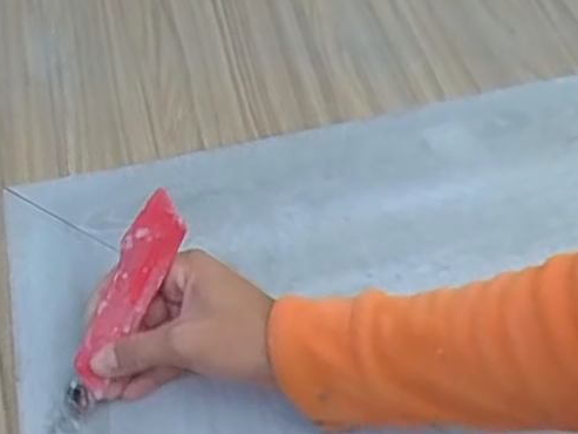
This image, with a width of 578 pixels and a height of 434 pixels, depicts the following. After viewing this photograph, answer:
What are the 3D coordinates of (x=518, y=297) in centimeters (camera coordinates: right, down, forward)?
(11.7, 4.1, 39.2)

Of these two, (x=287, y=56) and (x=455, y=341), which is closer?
(x=455, y=341)

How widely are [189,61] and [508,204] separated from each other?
300 millimetres

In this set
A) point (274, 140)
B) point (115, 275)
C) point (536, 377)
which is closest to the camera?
point (536, 377)

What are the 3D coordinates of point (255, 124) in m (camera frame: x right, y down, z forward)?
(-0.028, -0.077, 0.636)

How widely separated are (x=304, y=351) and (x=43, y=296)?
0.211 metres

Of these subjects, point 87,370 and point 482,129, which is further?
point 482,129

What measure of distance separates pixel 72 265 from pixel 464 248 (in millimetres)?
290

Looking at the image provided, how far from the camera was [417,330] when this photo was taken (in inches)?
16.13

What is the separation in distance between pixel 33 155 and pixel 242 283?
240 millimetres

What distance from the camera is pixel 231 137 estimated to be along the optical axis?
62.8cm

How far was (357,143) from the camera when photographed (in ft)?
2.032

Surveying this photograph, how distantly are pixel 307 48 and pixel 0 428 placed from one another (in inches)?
15.90

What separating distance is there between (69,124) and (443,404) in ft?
1.279

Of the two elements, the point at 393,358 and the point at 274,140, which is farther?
the point at 274,140

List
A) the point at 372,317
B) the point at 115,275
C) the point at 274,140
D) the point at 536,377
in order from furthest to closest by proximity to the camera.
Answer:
the point at 274,140 → the point at 115,275 → the point at 372,317 → the point at 536,377

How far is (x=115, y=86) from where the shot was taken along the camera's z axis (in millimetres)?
659

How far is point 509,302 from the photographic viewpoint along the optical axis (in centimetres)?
39.3

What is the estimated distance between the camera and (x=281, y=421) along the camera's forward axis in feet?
1.605

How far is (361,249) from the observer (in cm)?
56.5

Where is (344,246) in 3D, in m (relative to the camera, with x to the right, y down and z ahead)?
(0.041, 0.022, 0.564)

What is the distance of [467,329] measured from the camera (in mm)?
397

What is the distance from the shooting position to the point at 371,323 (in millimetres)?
420
